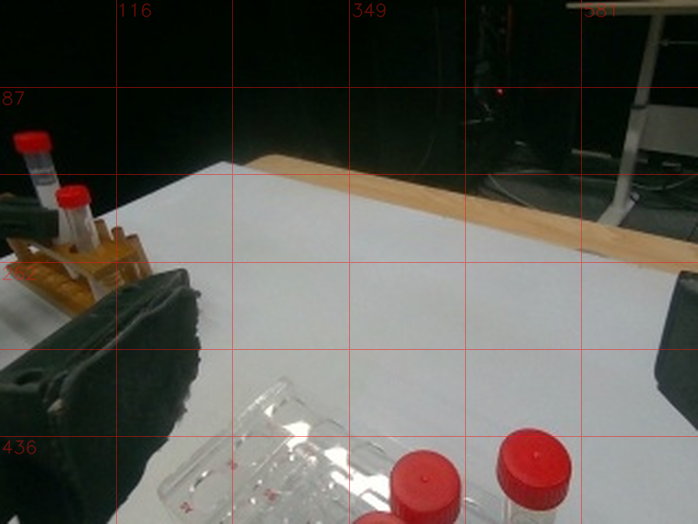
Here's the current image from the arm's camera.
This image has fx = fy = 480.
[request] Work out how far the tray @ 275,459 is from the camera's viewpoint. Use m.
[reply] 0.21m.
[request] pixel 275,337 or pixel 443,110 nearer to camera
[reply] Pixel 275,337.
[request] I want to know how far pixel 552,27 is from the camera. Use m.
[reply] 1.63m.
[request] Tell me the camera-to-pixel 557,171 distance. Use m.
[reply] 1.71m.
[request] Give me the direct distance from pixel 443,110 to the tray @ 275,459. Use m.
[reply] 1.55m.
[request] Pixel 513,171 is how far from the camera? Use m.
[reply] 2.05m.
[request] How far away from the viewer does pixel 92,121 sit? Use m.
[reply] 1.17m.
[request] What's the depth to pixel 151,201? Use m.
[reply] 0.65m.
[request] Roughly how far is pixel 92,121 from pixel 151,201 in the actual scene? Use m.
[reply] 0.67m.
